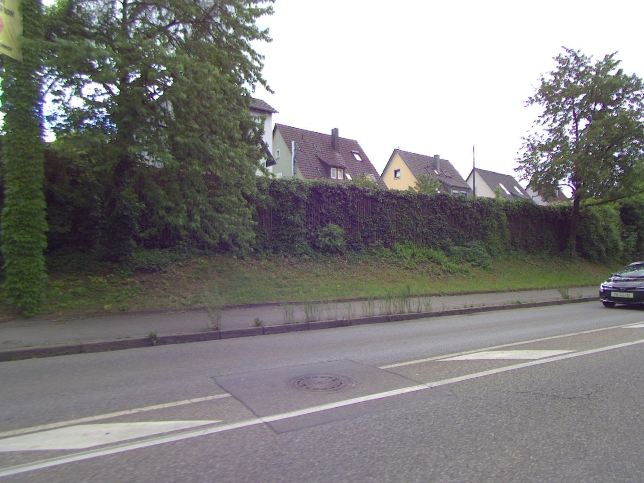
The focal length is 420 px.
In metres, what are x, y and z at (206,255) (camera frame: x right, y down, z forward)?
(-3.83, 0.43, 13.85)

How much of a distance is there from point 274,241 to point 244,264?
2.20 metres

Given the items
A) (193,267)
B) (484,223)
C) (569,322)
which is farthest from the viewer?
(484,223)

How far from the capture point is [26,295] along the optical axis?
8.41 metres

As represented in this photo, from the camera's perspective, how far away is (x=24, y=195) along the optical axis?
8399 millimetres

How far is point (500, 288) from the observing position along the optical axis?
54.0 feet

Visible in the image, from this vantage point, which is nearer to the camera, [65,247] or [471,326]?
[471,326]

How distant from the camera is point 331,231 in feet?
54.1

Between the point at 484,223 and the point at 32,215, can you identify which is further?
the point at 484,223

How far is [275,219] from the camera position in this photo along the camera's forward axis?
16047mm

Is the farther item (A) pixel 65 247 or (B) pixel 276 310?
(A) pixel 65 247

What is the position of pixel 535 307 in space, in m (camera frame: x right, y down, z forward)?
(6.14, 1.84, 12.13)

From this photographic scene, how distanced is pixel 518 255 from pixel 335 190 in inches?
467

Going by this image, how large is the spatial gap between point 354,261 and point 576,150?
13.9 meters

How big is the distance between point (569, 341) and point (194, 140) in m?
8.62

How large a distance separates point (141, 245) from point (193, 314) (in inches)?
209

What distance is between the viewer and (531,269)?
2144cm

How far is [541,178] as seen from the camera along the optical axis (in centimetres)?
2480

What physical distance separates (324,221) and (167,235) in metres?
6.25

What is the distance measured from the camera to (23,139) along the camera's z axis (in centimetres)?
846

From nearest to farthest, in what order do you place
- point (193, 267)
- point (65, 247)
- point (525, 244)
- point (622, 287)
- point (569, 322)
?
point (569, 322) < point (65, 247) < point (193, 267) < point (622, 287) < point (525, 244)

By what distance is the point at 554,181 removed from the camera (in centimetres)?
2465

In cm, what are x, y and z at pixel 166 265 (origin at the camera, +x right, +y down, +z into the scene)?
(-457, 69, 1221)
